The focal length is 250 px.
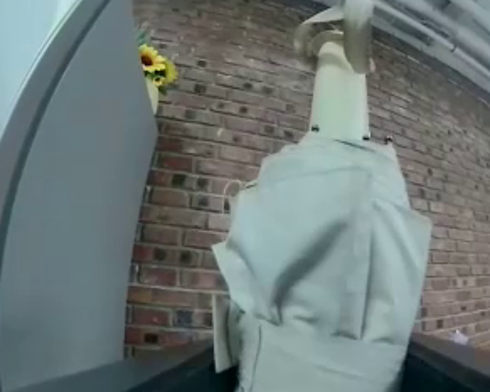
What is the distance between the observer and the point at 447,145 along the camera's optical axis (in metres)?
1.10

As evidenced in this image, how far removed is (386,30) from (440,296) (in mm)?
1608

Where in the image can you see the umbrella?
[329, 347]

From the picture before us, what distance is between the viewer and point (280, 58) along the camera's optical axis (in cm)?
106.2

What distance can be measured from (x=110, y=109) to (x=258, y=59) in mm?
813

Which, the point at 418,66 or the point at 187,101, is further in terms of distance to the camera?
the point at 418,66

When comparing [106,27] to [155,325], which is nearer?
[106,27]

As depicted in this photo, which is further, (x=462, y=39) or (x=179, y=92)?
(x=462, y=39)

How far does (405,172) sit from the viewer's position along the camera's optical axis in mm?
997

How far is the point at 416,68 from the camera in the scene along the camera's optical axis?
1249 millimetres

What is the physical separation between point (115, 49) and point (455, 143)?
158.6 cm

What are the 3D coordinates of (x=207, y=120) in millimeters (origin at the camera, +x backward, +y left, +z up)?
(-923, 138, 271)

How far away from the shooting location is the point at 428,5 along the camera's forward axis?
101.5 cm

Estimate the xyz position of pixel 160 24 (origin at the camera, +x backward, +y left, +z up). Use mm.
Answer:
(-1026, 400, 742)

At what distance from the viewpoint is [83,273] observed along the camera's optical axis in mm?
393

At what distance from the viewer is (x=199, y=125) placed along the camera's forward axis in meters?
0.91

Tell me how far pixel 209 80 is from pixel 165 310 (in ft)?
2.71

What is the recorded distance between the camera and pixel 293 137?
95.4 cm
